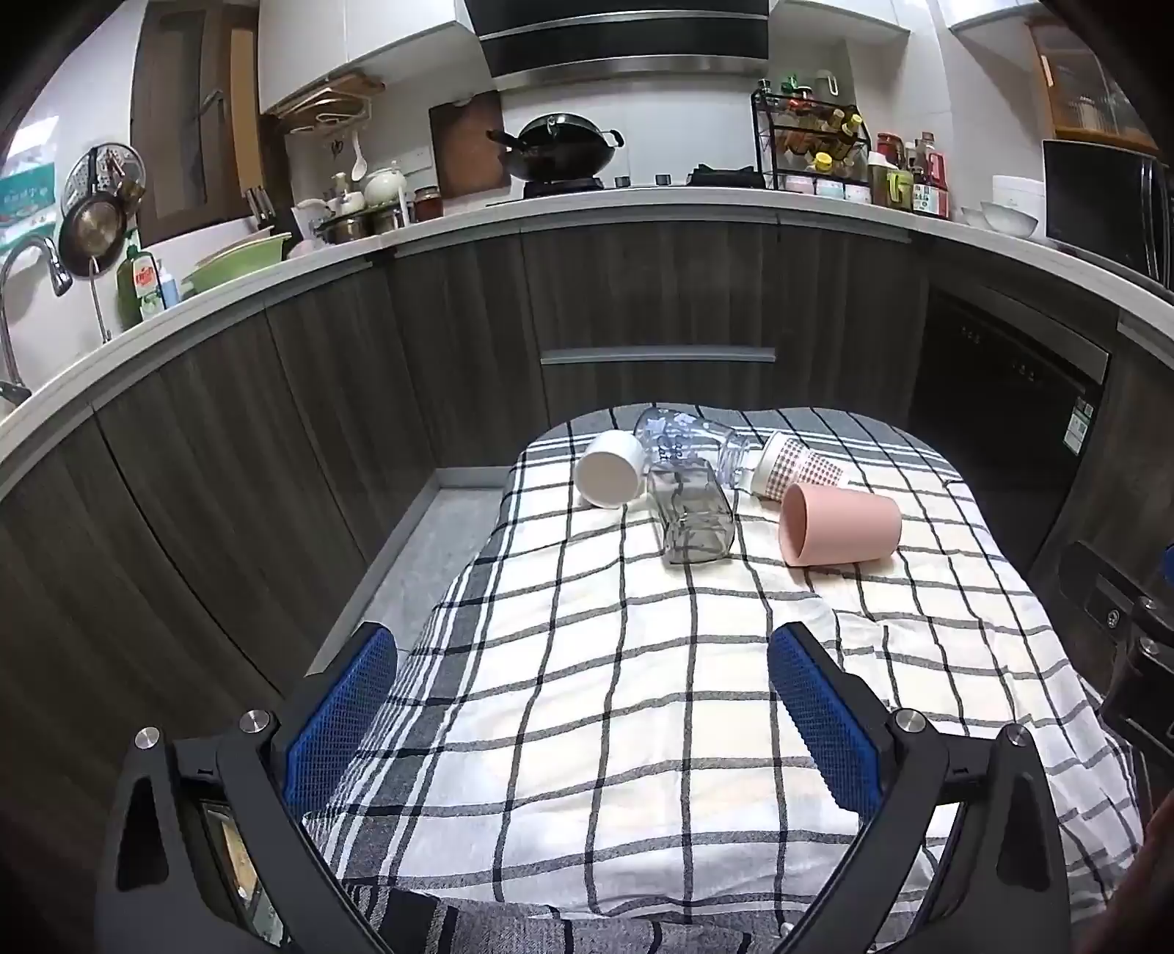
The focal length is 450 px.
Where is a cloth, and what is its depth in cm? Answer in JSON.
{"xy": [580, 743], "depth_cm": 26.7}
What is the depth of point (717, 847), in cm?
19.6
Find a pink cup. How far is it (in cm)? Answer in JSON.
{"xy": [825, 525], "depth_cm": 33.4}
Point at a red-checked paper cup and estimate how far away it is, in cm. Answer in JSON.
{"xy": [784, 465], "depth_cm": 41.4}
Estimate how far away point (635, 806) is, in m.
0.23
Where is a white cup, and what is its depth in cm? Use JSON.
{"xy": [609, 475], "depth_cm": 45.1}
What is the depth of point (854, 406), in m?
1.02
